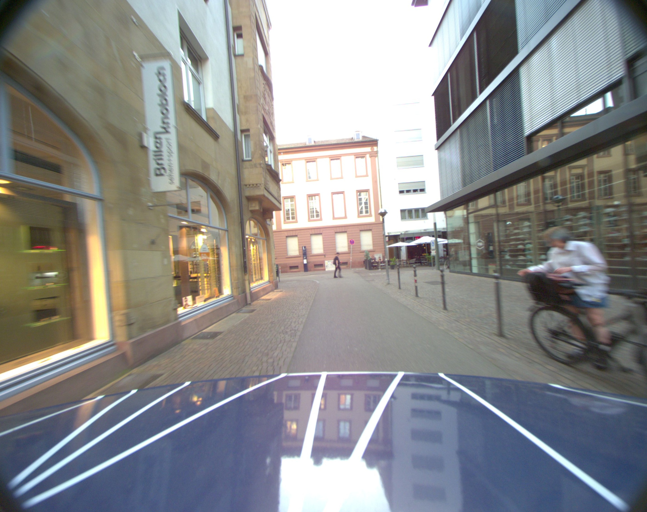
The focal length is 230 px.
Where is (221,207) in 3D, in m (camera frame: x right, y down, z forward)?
(-3.09, -1.52, 6.78)

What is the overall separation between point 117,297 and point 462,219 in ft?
91.8

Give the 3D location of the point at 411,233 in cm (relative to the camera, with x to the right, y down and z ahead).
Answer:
(936, -274, 2458)

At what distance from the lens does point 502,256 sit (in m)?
24.3

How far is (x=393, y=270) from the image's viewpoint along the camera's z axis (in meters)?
20.7

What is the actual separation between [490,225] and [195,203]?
27832 millimetres

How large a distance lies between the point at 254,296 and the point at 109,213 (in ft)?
19.0

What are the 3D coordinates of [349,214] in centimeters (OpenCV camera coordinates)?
(267, -482, 2481)

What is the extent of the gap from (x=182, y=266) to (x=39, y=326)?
672 centimetres

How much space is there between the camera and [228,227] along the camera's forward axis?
280 inches

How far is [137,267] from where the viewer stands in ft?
11.7

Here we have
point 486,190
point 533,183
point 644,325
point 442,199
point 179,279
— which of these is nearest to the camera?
point 644,325

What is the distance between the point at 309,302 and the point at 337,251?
16931mm

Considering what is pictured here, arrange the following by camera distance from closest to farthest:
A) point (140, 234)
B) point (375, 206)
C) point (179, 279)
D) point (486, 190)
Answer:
point (140, 234) < point (179, 279) < point (486, 190) < point (375, 206)

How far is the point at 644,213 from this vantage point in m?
5.07

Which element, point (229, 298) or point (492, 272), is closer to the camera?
point (229, 298)

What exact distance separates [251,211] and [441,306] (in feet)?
23.6

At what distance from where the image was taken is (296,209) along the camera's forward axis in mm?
24995

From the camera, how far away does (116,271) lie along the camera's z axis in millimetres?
3257

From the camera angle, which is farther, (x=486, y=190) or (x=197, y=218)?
(x=486, y=190)

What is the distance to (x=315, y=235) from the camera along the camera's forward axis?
25.2 m

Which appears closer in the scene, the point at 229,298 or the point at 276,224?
the point at 229,298

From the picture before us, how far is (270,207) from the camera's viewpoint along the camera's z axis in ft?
31.7
